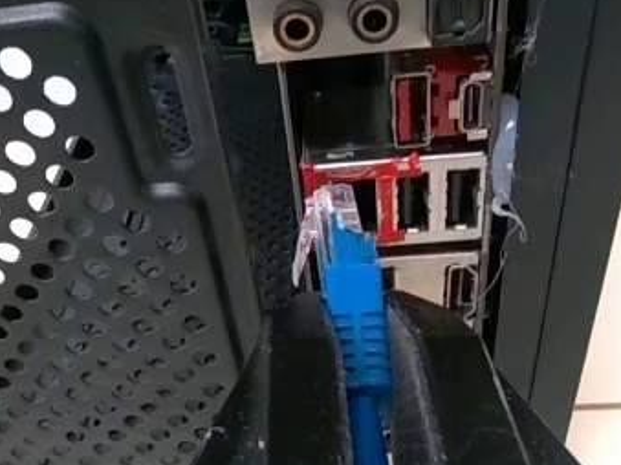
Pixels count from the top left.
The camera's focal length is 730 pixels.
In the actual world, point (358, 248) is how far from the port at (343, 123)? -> 1.1 inches
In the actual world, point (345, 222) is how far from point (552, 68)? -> 1.6 inches
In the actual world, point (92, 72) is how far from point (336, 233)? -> 1.7 inches
